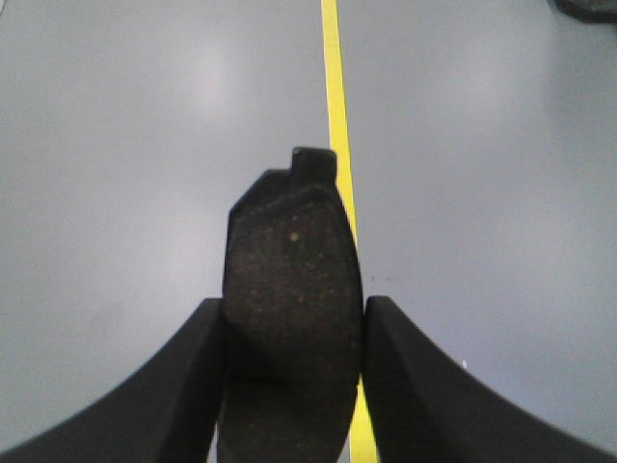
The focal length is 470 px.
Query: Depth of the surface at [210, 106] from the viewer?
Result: Roughly 139.5cm.
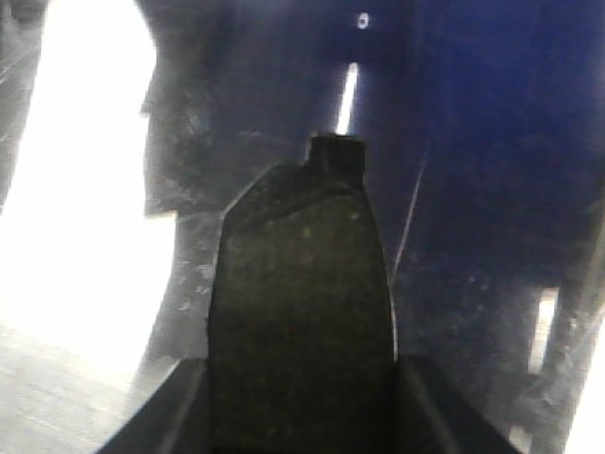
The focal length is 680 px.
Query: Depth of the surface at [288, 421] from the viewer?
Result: Roughly 11.6cm.
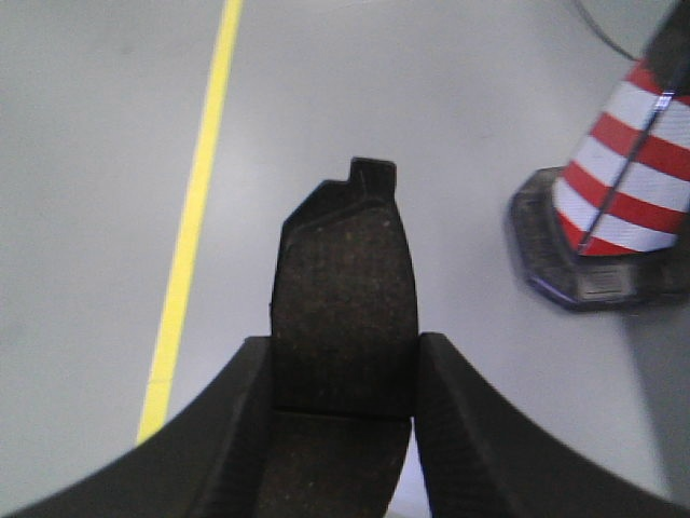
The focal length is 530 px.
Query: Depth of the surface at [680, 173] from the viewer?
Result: Roughly 88.2cm.
